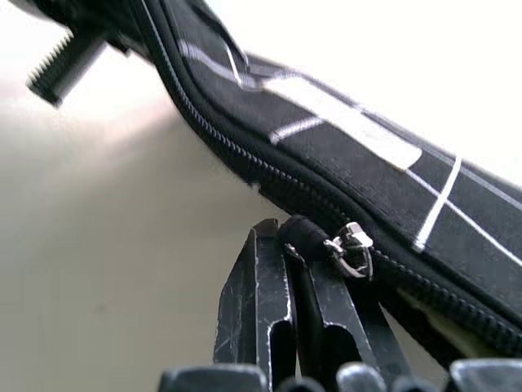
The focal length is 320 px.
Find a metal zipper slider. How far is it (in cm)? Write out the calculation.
Position in the image: (348, 248)
Opposite edges: (339, 230), (372, 278)
Size in the image = √((372 - 339)² + (278 - 230)²) = 58 px
Physical size ≈ 1.2 cm
Depth = focal length × physical size / size in the image = 320 × 1.2 / 58 = 6.6 cm
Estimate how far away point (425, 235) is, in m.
0.074
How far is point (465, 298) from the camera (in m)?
0.066
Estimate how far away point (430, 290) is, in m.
0.067
